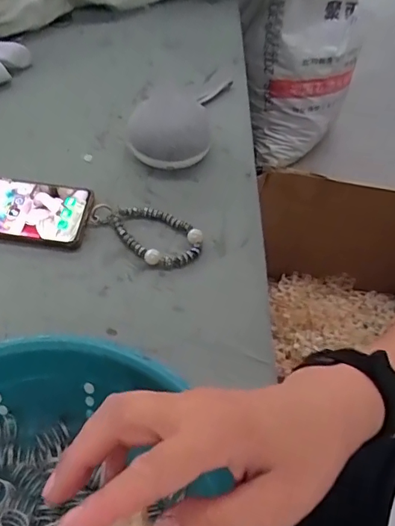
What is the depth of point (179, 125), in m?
0.535
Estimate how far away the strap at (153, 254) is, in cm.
49.1
